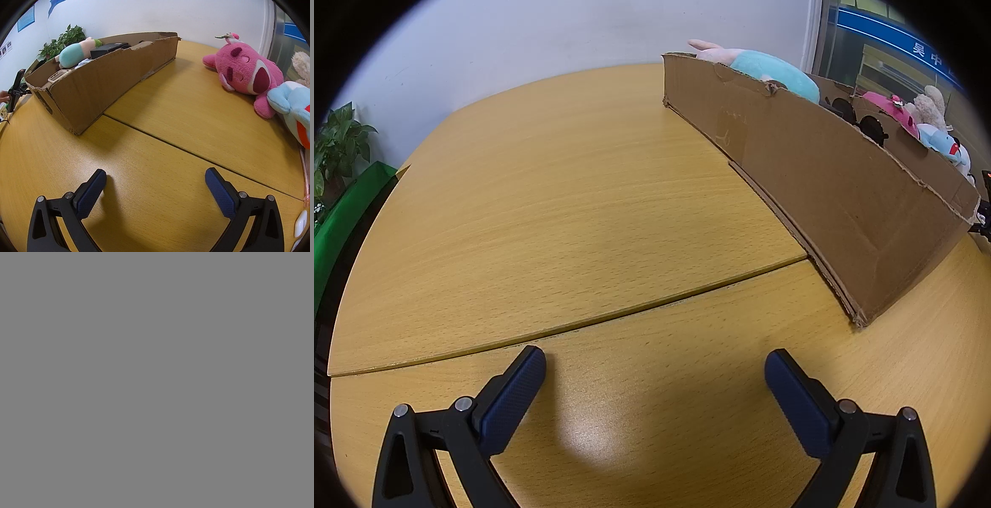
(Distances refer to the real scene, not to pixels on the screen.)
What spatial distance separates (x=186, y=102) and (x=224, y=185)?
144mm

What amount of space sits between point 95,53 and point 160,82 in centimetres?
30.0

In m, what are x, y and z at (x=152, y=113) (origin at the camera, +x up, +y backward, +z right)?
(0.030, -0.171, -0.004)

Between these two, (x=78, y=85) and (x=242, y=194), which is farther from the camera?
(x=78, y=85)

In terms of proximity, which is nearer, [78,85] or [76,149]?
[78,85]

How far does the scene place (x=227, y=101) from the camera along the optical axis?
191mm

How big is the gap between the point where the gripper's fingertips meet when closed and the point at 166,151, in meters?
0.021

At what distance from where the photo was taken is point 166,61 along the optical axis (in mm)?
276

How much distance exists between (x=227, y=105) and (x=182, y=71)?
141 millimetres

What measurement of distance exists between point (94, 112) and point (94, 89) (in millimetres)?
35

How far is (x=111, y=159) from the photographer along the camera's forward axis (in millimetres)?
131

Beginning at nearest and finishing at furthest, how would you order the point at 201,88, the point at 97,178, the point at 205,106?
the point at 97,178 < the point at 205,106 < the point at 201,88

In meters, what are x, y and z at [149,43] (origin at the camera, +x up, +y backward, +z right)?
(0.181, -0.188, -0.012)

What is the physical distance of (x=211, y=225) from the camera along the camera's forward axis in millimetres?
83

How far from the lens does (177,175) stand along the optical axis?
0.388 ft

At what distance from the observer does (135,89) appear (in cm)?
20.9

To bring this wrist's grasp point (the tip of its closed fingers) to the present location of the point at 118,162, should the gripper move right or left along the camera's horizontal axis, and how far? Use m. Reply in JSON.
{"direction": "left", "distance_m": 0.043}

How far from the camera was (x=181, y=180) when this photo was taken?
0.377ft

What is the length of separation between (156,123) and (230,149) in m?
0.106

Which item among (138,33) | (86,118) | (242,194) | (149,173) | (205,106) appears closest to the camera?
(242,194)

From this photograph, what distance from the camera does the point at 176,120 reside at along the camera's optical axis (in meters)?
0.163

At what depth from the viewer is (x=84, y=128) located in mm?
151

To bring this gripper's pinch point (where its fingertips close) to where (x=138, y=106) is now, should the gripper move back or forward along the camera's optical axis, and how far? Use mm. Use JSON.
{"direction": "forward", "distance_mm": 52}

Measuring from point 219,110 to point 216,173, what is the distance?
0.125m

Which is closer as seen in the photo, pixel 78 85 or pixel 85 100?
pixel 78 85

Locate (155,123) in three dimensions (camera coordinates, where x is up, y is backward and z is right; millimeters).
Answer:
(15, -160, 1)

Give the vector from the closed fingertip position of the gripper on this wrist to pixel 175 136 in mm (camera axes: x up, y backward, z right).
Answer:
(33, -18, 24)
